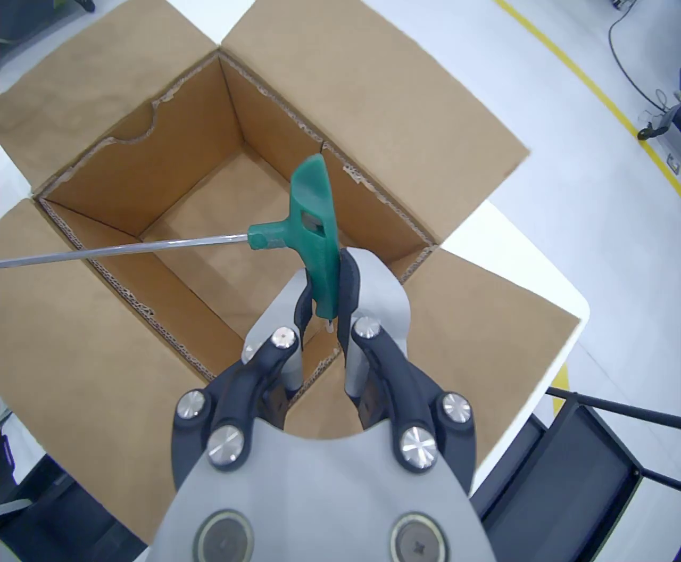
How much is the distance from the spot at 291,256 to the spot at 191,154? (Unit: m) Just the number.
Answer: 0.185
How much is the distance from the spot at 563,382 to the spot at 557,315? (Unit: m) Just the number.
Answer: 1.323
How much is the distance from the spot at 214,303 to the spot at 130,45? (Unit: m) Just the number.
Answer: 0.301
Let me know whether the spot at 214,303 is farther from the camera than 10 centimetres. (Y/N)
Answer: Y
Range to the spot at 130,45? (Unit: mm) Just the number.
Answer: 227
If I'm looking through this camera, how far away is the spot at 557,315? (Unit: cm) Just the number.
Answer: 17.6
